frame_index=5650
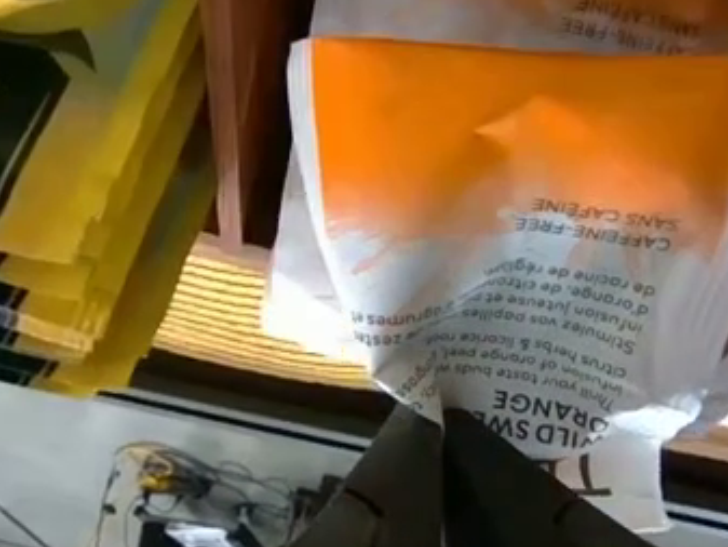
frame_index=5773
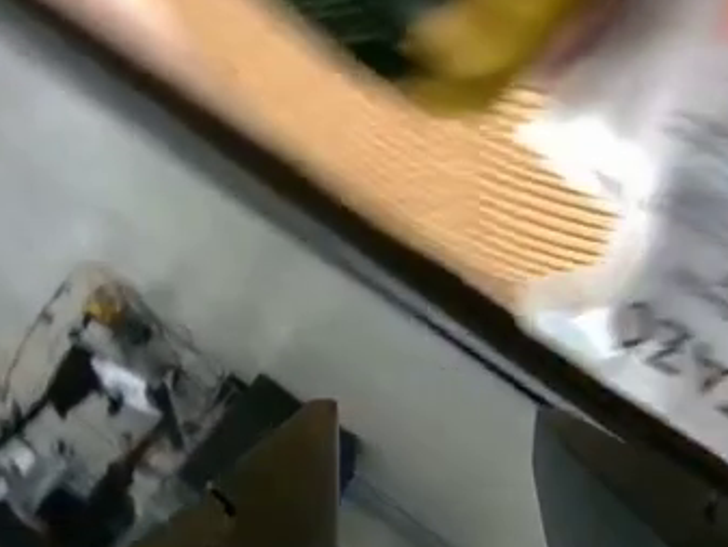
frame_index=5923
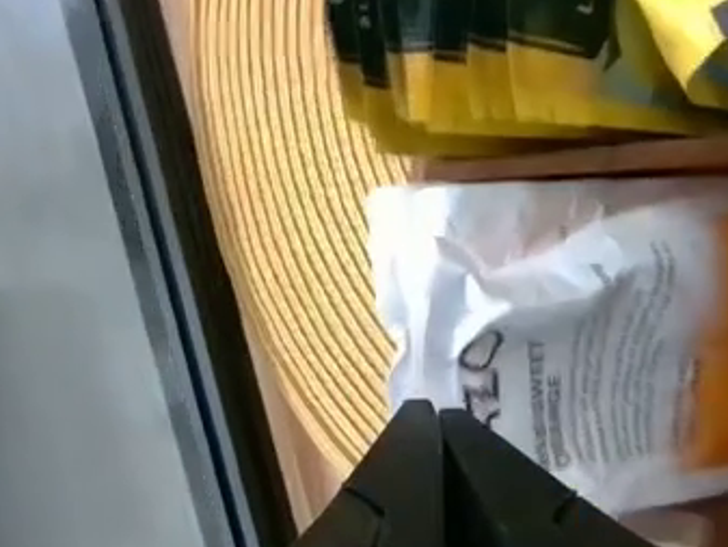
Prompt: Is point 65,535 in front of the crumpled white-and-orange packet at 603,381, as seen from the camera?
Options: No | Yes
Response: No

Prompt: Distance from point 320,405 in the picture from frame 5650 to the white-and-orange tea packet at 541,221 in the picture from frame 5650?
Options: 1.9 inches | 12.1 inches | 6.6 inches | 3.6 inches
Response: 6.6 inches

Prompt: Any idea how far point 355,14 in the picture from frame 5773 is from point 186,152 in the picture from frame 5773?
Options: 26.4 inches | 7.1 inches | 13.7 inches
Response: 7.1 inches

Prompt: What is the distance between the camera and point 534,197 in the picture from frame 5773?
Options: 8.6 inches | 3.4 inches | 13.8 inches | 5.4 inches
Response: 8.6 inches

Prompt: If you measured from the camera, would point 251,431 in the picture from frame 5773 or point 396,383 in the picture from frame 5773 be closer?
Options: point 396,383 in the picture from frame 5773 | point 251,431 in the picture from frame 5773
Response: point 396,383 in the picture from frame 5773

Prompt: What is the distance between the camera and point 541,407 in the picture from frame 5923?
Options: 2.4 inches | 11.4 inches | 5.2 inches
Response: 5.2 inches

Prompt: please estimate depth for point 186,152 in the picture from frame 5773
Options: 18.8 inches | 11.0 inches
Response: 11.0 inches

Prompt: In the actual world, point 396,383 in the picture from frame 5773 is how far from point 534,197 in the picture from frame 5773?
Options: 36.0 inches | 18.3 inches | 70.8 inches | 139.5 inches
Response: 70.8 inches

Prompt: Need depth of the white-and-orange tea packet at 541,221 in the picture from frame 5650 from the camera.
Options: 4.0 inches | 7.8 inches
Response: 4.0 inches

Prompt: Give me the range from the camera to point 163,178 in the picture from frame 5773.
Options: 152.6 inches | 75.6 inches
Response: 75.6 inches

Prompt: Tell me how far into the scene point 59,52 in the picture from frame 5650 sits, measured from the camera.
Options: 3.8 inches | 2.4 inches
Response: 3.8 inches

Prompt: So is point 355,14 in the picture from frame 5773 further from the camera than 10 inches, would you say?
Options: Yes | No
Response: No

